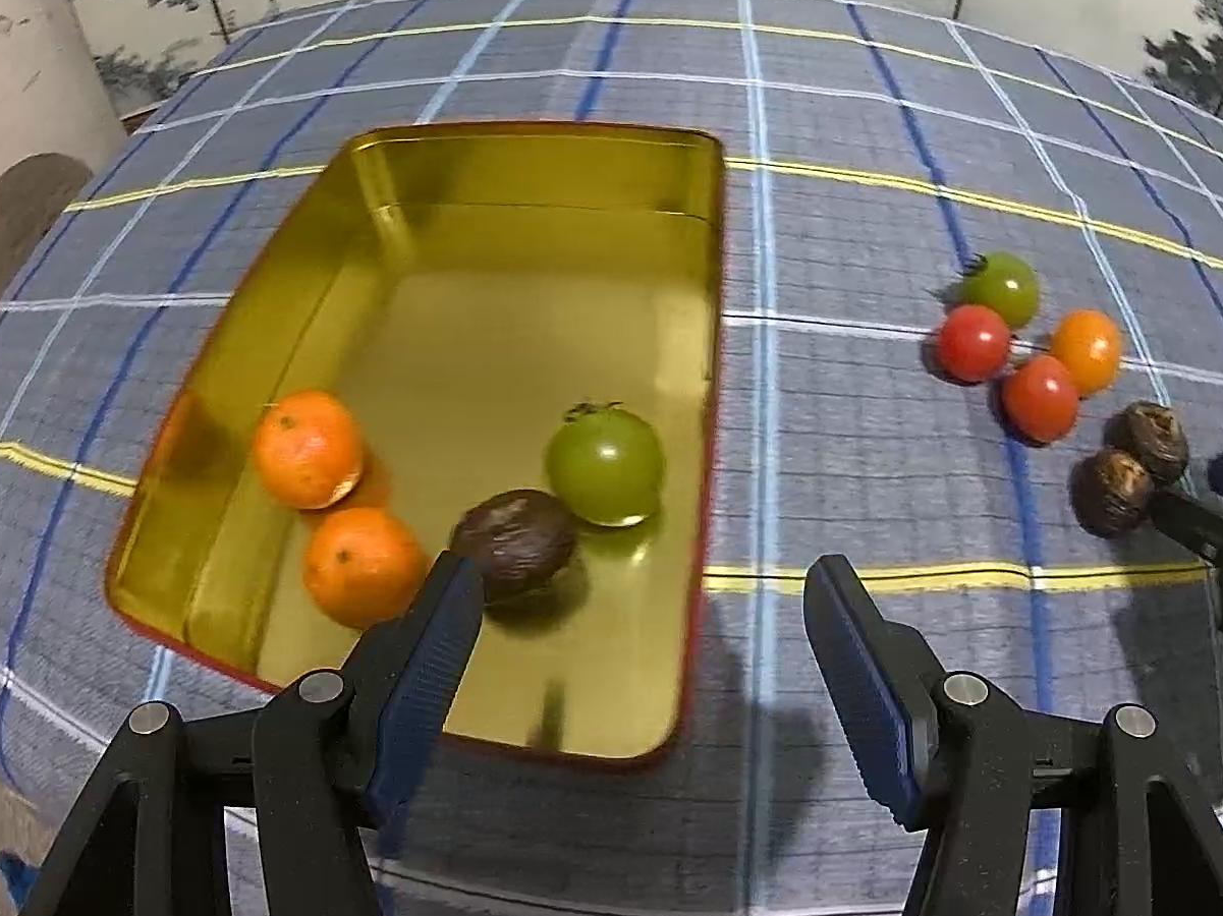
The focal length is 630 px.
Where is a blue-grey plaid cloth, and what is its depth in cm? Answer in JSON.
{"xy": [730, 883], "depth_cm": 13.4}
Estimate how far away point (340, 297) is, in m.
0.26
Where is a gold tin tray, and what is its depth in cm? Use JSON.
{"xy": [470, 281], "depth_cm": 26.3}
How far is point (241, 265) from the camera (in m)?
0.28
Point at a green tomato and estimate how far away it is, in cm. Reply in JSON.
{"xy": [606, 465], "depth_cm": 17.7}
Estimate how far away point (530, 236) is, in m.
0.28
